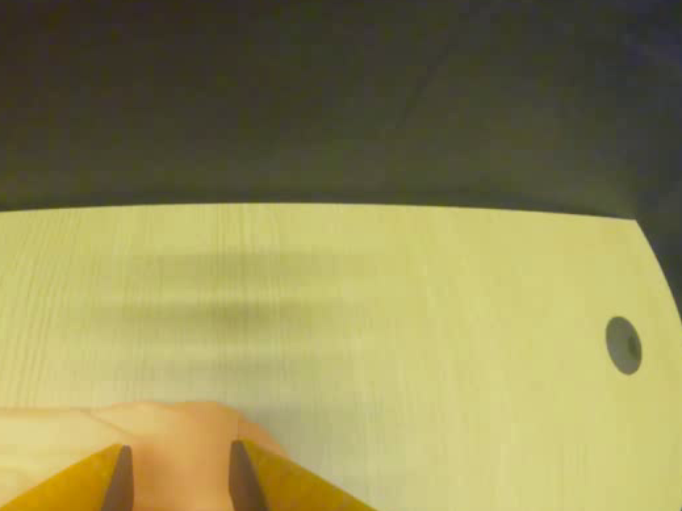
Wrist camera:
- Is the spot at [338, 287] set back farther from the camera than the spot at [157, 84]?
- Yes
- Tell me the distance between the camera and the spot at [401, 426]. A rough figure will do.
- 243 millimetres
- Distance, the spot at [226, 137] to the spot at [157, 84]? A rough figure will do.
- 68 millimetres
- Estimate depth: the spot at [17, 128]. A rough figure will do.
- 218 millimetres
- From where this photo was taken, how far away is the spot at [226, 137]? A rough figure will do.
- 282 millimetres
